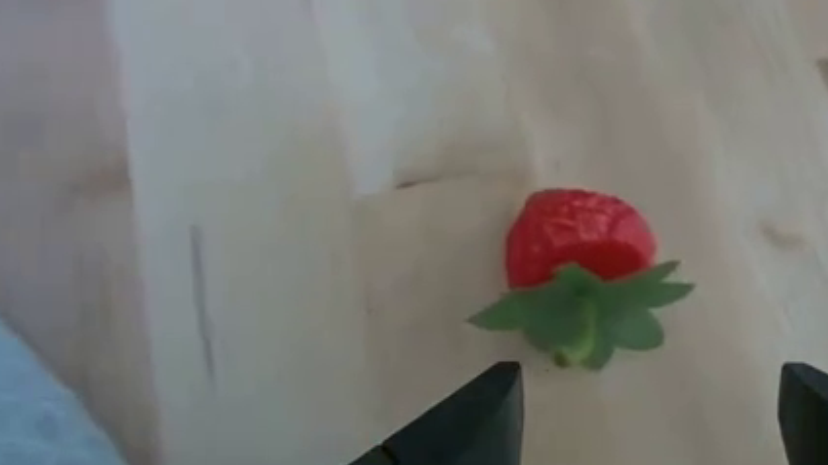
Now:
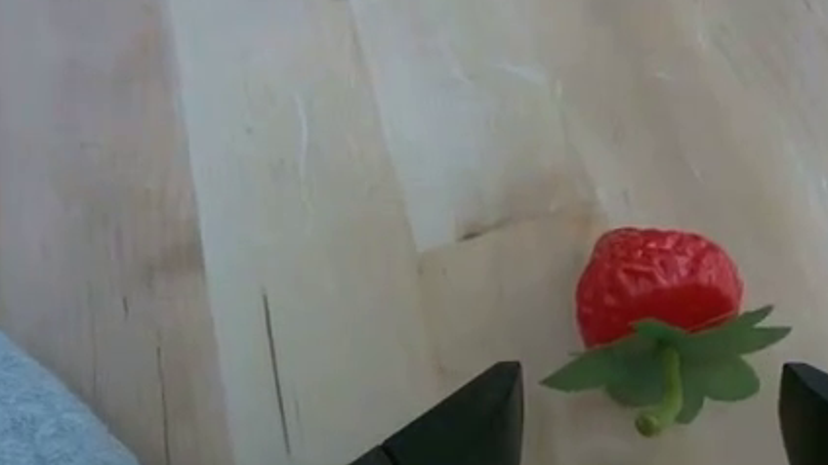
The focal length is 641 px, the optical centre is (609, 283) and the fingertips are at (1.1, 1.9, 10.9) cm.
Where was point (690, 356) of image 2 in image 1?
[605, 307]
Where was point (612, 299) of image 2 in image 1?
[537, 248]
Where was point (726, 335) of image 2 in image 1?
[636, 287]
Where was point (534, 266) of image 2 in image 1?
[466, 216]
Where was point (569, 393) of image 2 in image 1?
[491, 332]
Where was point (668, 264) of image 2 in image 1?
[590, 221]
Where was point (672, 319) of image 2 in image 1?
[590, 268]
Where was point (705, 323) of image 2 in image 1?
[619, 273]
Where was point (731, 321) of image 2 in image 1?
[641, 273]
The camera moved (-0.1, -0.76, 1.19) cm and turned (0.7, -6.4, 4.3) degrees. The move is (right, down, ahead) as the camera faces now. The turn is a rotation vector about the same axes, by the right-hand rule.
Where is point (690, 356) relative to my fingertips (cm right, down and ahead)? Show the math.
Same point in image 1: (605, 307)
Lens distortion: small
With the camera's turn undone = (605, 307) rotated by (-0.7, 6.4, -4.3) degrees = (679, 313)
Parallax in y = 313 - 356 = -43 px
Pixels from centre = 313 - 283 = 30 px
Depth = (focal length × move down - pixels from centre × move ahead) / parallax = (641 × (-0.76) - 30 × 1.19) / (-43) = (-487.16 - 35.7) / (-43) = -522.86 / (-43) = 12.2 cm
Right of the camera = (x - centre x) × depth / focal length = (690 - 609) × 12.2 / 641 = 1.5 cm
Down from the camera = (y - centre y) × depth / focal length = (356 - 283) × 12.2 / 641 = 1.4 cm
Offset = (right, down, depth) - fingertips = (1.5, 1.4, 12.2) - (1.1, 1.9, 10.9) = (0.4, -0.5, 1.3) cm
Would closing now pinch that exact spot? maybe
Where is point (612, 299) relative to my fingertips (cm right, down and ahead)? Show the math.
Same point in image 1: (537, 248)
Lens distortion: small
With the camera's turn undone = (537, 248) rotated by (-0.7, 6.4, -4.3) degrees = (607, 259)
Parallax in y = 259 - 299 = -40 px
Pixels from centre = 259 - 283 = -24 px
Depth = (focal length × move down - pixels from centre × move ahead) / parallax = (641 × (-0.76) - (-24) × 1.19) / (-40) = (-487.16 - (-28.56)) / (-40) = -458.6 / (-40) = 11.5 cm
Right of the camera = (x - centre x) × depth / focal length = (612 - 609) × 11.5 / 641 = 0.1 cm
Down from the camera = (y - centre y) × depth / focal length = (299 - 283) × 11.5 / 641 = 0.3 cm
Offset = (right, down, depth) - fingertips = (0.1, 0.3, 11.5) - (1.1, 1.9, 10.9) = (-1.0, -1.6, 0.6) cm
Would closing now pinch that exact spot? maybe
